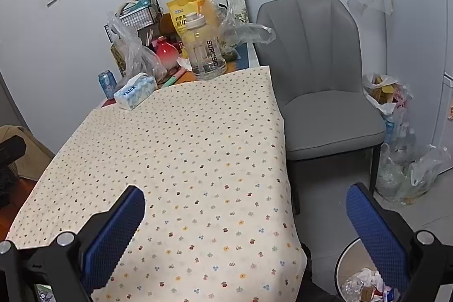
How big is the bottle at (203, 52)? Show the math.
Real span ≈ 23.2 cm
Opposite edges: (191, 12), (211, 78)
Span in the image = sqrt((211 - 191)^2 + (78 - 12)^2) = 69 px
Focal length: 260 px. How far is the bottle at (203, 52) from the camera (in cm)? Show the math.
Distance from the camera = focal length * real span / span in the image = 260 * 23.2 / 69 = 87.4 cm
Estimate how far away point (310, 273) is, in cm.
82.2
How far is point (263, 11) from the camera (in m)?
1.127
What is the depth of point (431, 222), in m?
0.860
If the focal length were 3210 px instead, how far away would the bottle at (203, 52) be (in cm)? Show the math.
Distance from the camera = focal length * real span / span in the image = 3210 * 23.2 / 69 = 1079.3 cm
